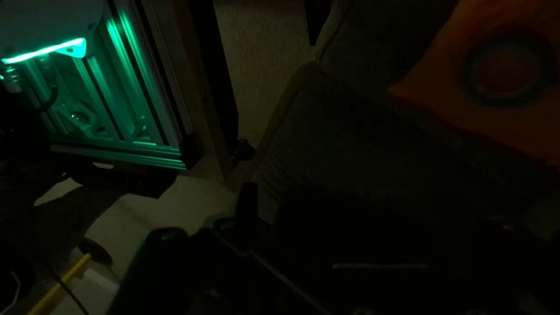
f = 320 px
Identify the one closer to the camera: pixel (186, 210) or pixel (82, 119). pixel (82, 119)
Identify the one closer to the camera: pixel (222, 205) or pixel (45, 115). pixel (45, 115)
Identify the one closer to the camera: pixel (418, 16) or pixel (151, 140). pixel (151, 140)
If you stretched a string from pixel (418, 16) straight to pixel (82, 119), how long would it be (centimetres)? approximately 57.0 cm
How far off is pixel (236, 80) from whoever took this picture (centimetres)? approximately 128.7 cm
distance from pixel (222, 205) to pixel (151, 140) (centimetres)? approximately 145.9 cm
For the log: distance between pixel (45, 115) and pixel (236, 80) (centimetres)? approximately 86.4 cm
